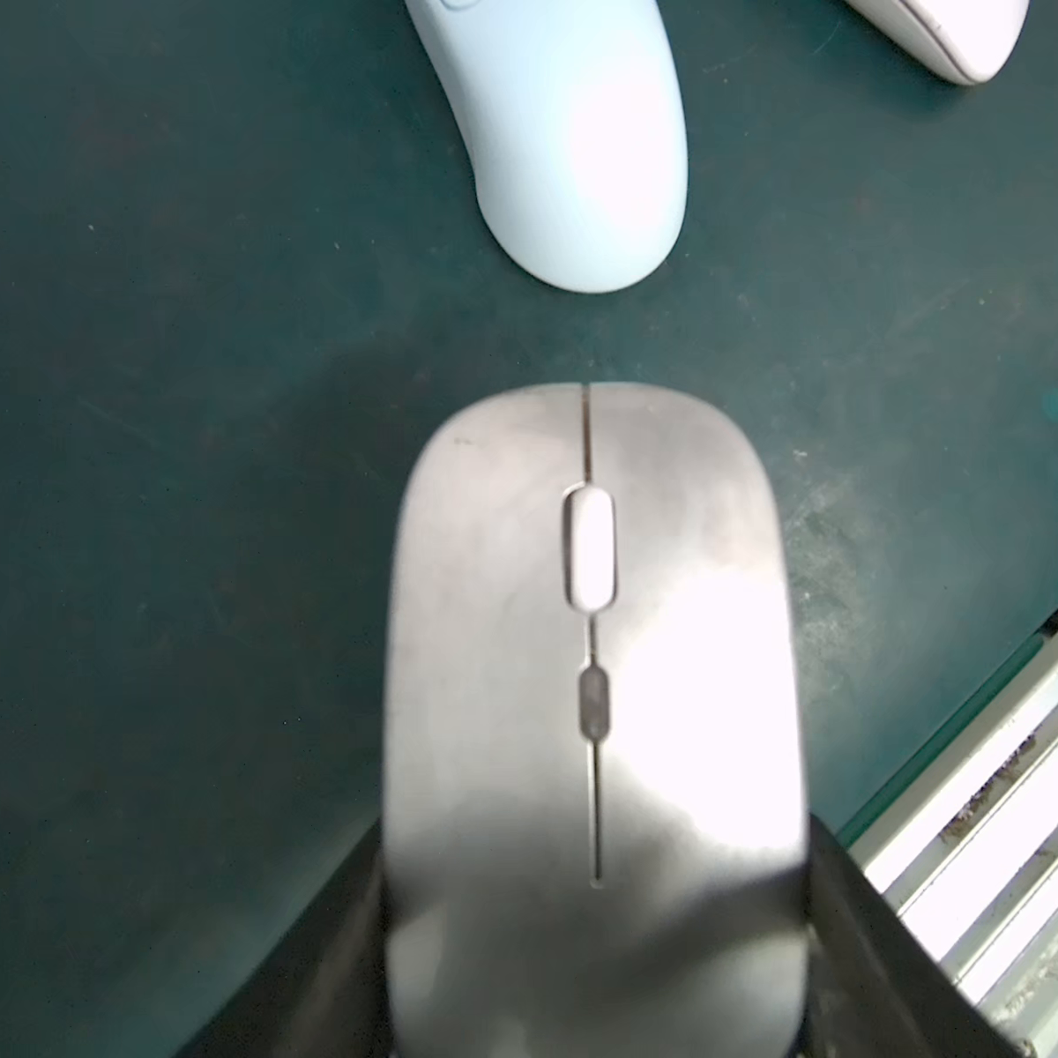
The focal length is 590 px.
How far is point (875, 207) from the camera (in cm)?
19.1
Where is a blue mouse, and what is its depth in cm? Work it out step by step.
Pixel: (569, 137)
Endpoints: (470, 160), (678, 85)
Size in the image = sqrt((678 - 470)**2 + (160 - 85)**2) = 221 px
True size ~ 5.4 cm
Depth = focal length * true size / size in the image = 590 * 5.4 / 221 = 14.4 cm
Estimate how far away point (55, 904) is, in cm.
13.2
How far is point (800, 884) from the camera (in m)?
0.077
